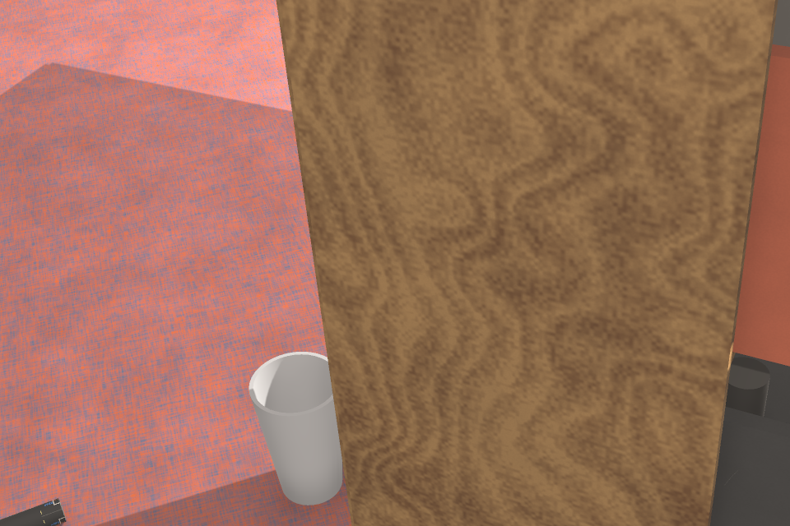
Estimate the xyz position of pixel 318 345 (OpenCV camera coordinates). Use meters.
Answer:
(-0.065, 0.070, 1.025)

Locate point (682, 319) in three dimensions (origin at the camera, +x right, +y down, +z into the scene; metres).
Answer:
(0.112, 0.022, 0.468)

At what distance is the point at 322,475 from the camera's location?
86.5 centimetres

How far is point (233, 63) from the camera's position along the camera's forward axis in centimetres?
144.6

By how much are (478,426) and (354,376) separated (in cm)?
6.6

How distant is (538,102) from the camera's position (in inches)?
17.35

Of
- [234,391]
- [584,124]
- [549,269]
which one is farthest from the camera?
[234,391]

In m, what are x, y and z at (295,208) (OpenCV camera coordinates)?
(-0.099, -0.054, 1.192)

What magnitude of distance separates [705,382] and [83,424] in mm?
621

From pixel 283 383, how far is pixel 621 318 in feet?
1.418

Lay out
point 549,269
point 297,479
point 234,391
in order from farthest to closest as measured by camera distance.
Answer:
point 234,391, point 297,479, point 549,269

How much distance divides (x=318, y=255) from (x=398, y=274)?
1.61 inches

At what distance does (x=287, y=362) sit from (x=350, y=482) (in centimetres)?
24.2

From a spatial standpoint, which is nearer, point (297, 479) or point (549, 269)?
point (549, 269)

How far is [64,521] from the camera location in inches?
34.71

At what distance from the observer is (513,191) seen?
470 mm

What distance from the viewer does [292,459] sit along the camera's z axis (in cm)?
84.8

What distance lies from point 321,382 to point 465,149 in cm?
43.1

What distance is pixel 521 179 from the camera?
18.31 inches

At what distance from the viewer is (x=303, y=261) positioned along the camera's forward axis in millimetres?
1121

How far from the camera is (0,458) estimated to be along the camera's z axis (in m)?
0.946

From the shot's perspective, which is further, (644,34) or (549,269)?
(549,269)

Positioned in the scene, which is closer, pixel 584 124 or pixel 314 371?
pixel 584 124
